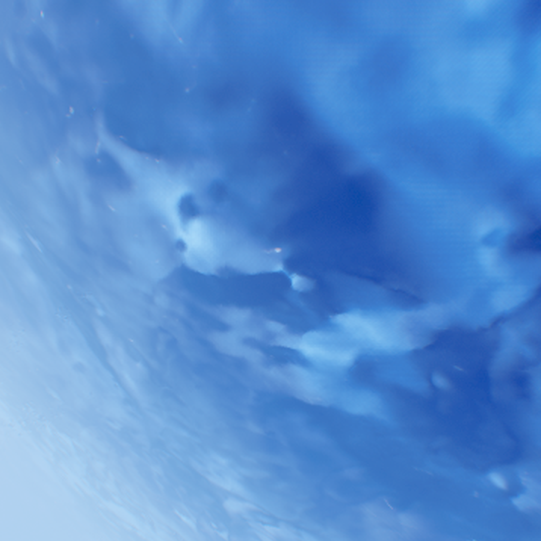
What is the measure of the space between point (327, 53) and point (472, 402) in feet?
21.6

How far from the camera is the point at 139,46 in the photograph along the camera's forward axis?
9.85m

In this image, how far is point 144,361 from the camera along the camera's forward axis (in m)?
17.3

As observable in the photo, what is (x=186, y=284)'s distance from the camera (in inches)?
513

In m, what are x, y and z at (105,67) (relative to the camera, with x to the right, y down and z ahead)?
(-3.54, -4.17, 10.70)

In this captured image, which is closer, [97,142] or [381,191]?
[381,191]

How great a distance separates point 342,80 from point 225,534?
857 inches

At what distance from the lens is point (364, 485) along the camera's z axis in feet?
42.2

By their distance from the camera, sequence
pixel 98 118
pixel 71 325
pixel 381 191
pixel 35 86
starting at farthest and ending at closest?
1. pixel 71 325
2. pixel 35 86
3. pixel 98 118
4. pixel 381 191

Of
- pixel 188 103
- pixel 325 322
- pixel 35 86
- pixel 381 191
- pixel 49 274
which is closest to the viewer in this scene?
pixel 381 191

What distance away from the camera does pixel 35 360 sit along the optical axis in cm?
2627

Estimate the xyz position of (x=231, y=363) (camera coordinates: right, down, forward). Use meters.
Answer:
(-1.15, 2.75, 13.70)

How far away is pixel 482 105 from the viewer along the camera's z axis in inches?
273

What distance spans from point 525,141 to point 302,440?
9628mm

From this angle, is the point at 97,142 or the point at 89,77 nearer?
the point at 89,77

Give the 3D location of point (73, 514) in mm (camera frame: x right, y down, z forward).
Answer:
(-24771, 30576, 54479)

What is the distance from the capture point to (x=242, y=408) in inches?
579

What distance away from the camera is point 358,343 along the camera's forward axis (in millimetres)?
10304

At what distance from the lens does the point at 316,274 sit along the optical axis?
10.0 m

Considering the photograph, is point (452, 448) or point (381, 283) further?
point (452, 448)

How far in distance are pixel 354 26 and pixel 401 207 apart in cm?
265

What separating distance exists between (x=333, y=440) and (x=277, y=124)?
814 cm

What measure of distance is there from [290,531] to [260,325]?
402 inches
